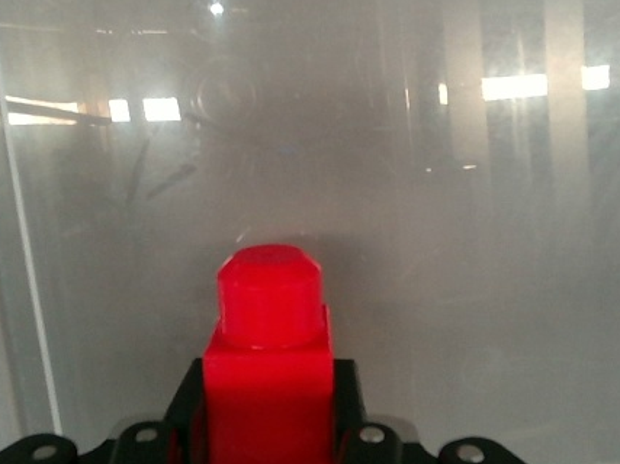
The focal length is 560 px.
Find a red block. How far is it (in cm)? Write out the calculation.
Position in the image: (269, 376)
Endpoints: (202, 367), (333, 367)
Size in pixels = 333 − 202 = 131 px
Physical size ≈ 3.1 cm
Distance = focal length × physical size / size in pixels = 560 × 3.1 / 131 = 13.3 cm
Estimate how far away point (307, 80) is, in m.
0.162
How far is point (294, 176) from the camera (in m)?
0.165
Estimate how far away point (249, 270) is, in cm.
13.5
